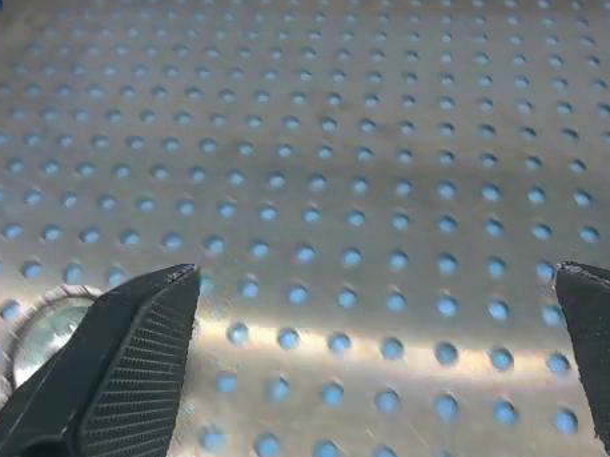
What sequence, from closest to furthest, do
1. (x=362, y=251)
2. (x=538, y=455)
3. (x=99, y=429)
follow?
1. (x=99, y=429)
2. (x=538, y=455)
3. (x=362, y=251)

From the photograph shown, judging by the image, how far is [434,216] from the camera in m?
0.226

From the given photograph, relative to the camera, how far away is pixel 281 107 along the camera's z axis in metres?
0.274

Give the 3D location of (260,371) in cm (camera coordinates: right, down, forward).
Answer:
(-1.6, 5.2, 19.5)

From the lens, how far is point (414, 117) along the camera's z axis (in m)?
0.261

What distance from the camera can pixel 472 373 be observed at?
0.188m

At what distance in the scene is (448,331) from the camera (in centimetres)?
19.7

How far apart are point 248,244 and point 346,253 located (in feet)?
0.139

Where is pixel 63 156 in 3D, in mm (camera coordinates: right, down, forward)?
(-122, -36, 267)

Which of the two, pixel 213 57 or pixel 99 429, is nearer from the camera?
pixel 99 429

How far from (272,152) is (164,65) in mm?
99

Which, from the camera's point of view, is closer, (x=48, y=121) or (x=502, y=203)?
(x=502, y=203)

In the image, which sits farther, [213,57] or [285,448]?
[213,57]

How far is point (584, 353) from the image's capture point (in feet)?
0.310

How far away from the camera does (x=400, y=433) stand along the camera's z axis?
0.587ft

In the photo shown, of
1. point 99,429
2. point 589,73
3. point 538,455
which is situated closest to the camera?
point 99,429

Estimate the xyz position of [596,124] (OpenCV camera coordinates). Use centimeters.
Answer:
(14.0, -5.0, 25.0)

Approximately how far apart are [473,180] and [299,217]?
0.080m

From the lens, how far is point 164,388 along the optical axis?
0.276 feet

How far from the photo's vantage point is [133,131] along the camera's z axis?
27.3cm

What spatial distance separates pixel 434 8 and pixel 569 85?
0.313 ft

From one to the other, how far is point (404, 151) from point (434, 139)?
17 mm

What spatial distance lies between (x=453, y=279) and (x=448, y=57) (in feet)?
0.467
